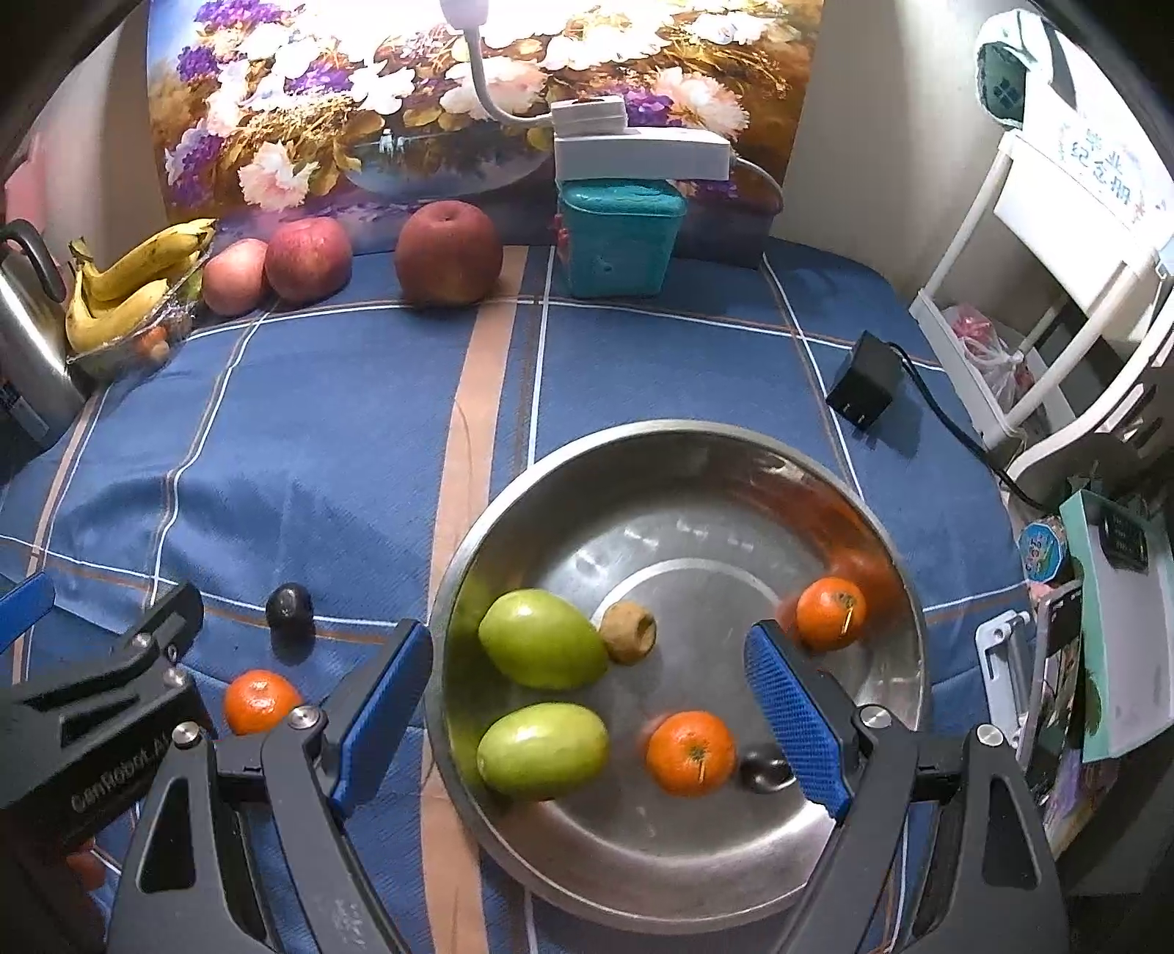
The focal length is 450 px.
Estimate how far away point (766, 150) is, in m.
0.26
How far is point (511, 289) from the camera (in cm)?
30.2
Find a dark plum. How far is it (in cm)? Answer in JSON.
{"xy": [764, 767], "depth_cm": 15.7}
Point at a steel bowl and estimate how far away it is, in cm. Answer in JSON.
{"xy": [709, 526], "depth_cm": 22.8}
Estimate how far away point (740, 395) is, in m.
0.27
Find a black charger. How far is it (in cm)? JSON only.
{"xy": [864, 390], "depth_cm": 25.0}
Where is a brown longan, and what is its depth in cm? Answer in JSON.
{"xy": [628, 632], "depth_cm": 17.9}
